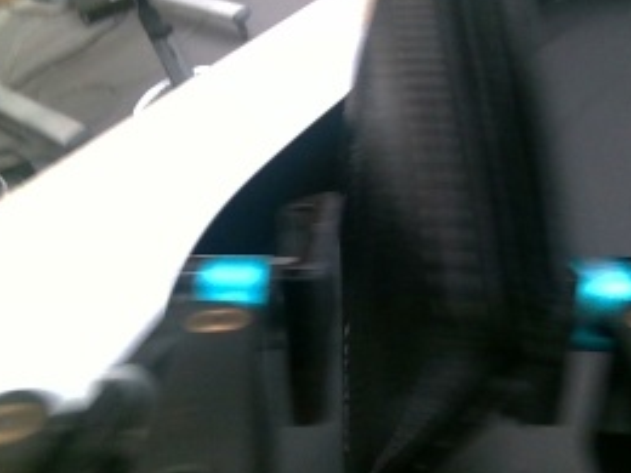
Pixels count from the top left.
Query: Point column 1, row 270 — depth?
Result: The depth is 206 millimetres.
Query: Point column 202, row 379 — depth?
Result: The depth is 66 millimetres.
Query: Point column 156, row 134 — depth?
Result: The depth is 244 millimetres.
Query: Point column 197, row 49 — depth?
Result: The depth is 1547 millimetres.
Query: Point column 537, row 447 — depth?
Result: The depth is 119 millimetres.
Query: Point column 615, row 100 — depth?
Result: The depth is 193 millimetres.
